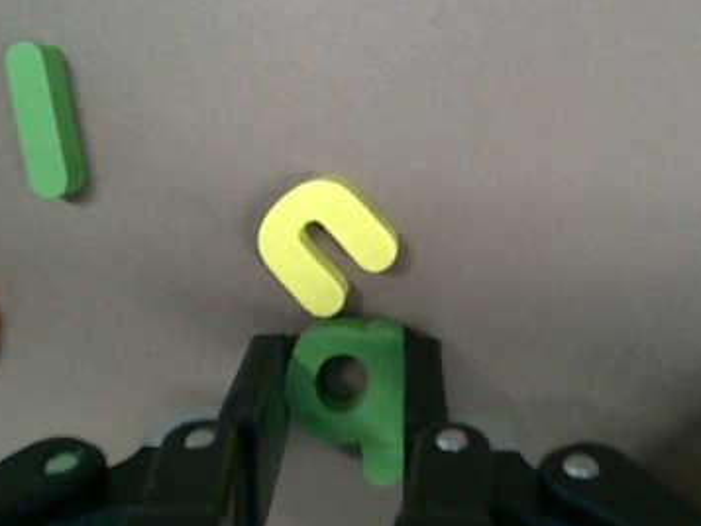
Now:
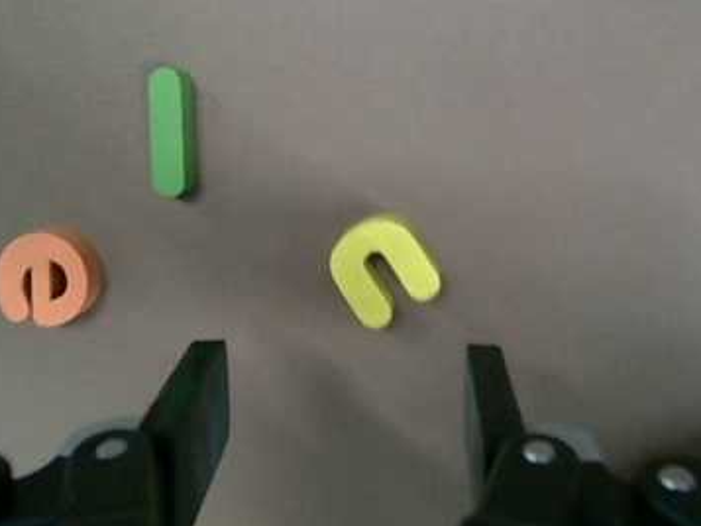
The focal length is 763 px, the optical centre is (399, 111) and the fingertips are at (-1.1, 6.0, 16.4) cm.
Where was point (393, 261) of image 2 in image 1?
[335, 229]
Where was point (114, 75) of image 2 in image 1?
out of view
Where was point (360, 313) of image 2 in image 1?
[304, 299]
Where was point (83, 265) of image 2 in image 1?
out of view
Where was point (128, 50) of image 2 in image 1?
out of view
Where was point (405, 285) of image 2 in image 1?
[354, 256]
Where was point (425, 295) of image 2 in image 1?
[380, 265]
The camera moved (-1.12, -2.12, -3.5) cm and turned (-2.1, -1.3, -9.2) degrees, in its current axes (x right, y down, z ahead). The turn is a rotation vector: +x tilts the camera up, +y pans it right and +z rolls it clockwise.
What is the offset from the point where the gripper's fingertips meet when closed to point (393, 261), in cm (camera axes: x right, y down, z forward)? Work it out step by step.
Match in image 1: (335, 229)
Lens distortion: small
With the camera's turn undone = (335, 229) rotated by (2.1, 1.3, 9.2) degrees = (337, 190)
Parallax in y = 190 - 261 = -71 px
Pixels from centre = 190 - 111 = 79 px
Depth = (focal length * move down - pixels from centre * move ahead) / parallax = (763 * (-2.12) - 79 * (-3.5)) / (-71) = (-1617.56 - (-276.5)) / (-71) = -1341.06 / (-71) = 18.9 cm
Right of the camera = (x - centre x) * depth / focal length = (393 - 399) * 18.9 / 763 = -0.1 cm
Down from the camera = (y - centre y) * depth / focal length = (261 - 111) * 18.9 / 763 = 3.7 cm
From the fingertips = (right, down, depth) - fingertips = (-0.1, 3.7, 18.9) - (-1.1, 6.0, 16.4) = (1.0, -2.3, 2.5) cm
Between the fingers? no
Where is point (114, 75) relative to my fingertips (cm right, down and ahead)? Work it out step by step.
Match in image 1: out of view, so can't triangulate
Depth ~ 19.9 cm
Right of the camera = (x - centre x) * depth / focal length = (114 - 399) * 19.9 / 763 = -7.4 cm
Down from the camera = (y - centre y) * depth / focal length = (75 - 111) * 19.9 / 763 = -0.9 cm
From the fingertips = (right, down, depth) - fingertips = (-7.4, -0.9, 19.9) - (-1.1, 6.0, 16.4) = (-6.3, -6.9, 3.5) cm
Between the fingers? no
